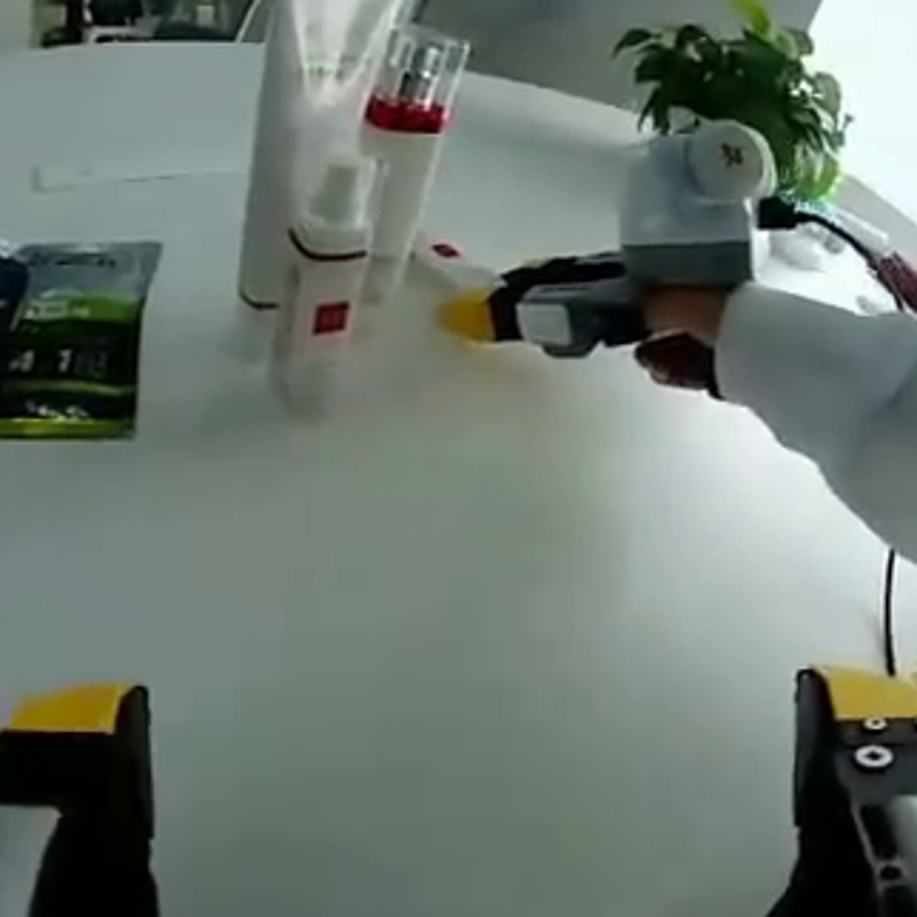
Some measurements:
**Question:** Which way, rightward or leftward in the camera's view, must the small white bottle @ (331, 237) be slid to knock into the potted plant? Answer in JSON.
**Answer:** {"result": "rightward"}

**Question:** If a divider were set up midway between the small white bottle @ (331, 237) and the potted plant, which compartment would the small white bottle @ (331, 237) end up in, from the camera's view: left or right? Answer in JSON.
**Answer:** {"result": "left"}

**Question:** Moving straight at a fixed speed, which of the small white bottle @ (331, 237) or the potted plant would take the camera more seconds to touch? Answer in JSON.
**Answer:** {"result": "the potted plant"}

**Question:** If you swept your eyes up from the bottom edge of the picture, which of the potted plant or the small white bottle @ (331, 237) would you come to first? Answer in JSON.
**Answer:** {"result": "the small white bottle"}

